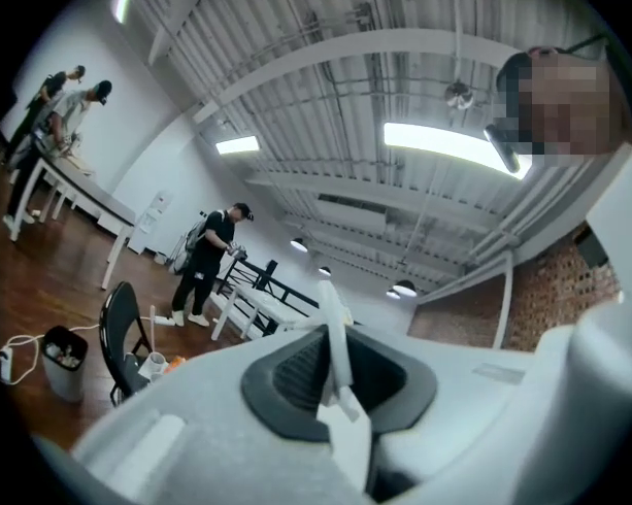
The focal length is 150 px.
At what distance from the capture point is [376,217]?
233.9 centimetres

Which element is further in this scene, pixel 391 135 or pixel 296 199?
pixel 296 199

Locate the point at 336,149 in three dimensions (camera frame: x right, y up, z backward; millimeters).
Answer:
(269, 1417, -1893)

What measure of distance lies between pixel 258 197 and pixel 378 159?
10.300 feet

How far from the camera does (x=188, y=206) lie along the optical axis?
2631mm

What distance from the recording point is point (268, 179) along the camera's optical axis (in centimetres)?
304.7

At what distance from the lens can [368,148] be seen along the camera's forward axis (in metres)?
1.643

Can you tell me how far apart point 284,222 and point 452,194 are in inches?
161.87

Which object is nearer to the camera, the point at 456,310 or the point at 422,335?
the point at 456,310

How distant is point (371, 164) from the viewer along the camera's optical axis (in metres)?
1.819

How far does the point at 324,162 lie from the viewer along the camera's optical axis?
2.180 meters

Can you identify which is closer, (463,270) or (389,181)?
(389,181)

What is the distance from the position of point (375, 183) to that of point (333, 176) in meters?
0.715

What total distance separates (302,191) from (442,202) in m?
2.607

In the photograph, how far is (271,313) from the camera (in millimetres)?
1292

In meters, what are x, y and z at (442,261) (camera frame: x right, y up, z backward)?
(2.744, -0.202, -2.773)

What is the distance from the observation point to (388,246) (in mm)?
3337
